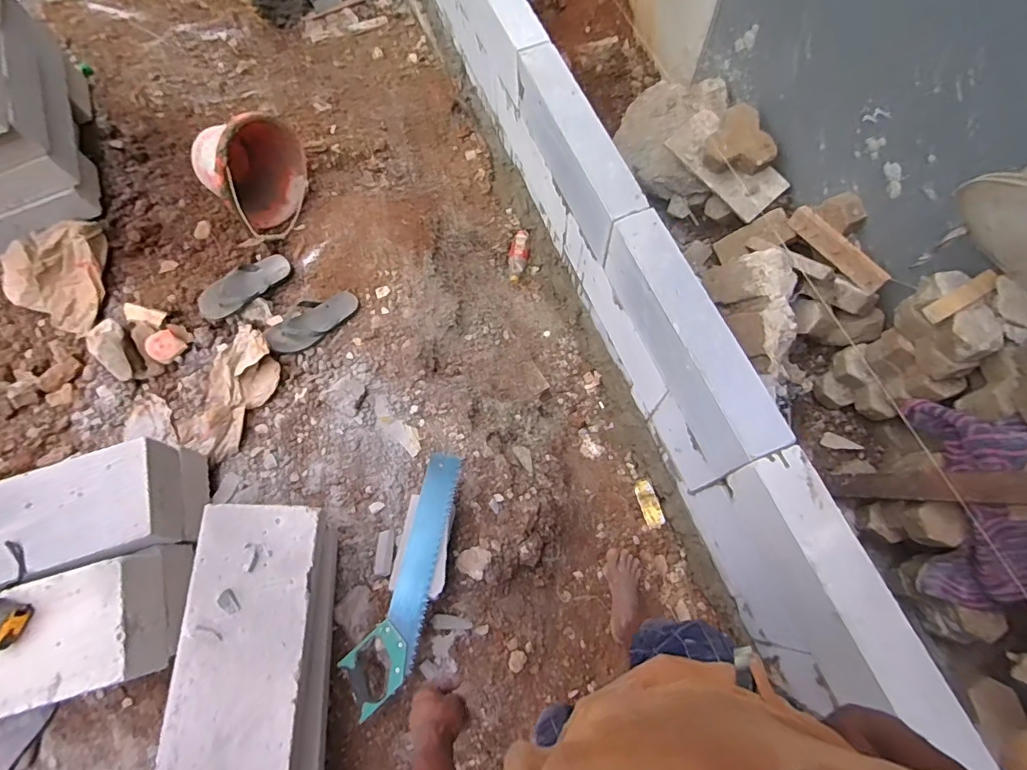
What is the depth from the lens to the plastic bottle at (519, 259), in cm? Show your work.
Opposite edges: (523, 229), (513, 282)
Real size across the view: about 18.9 cm
Size in pixels = sqrt((523 - 513)^2 + (282 - 229)^2) = 54 px
Focal length: about 500 px
Distance = focal length * real size / size in pixels = 500 * 18.9 / 54 = 175.0 cm
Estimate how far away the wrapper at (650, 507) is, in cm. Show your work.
Opposite edges: (640, 480), (658, 528)
Real size across the view: about 15.1 cm
Size in pixels = sqrt((658 - 640)^2 + (528 - 480)^2) = 51 px
Distance = focal length * real size / size in pixels = 500 * 15.1 / 51 = 148.0 cm
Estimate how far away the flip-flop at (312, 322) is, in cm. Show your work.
Opposite edges: (272, 351), (350, 291)
Real size across the view: about 27.0 cm
Size in pixels = sqrt((350 - 272)^2 + (351 - 291)^2) = 98 px
Distance = focal length * real size / size in pixels = 500 * 27.0 / 98 = 137.8 cm
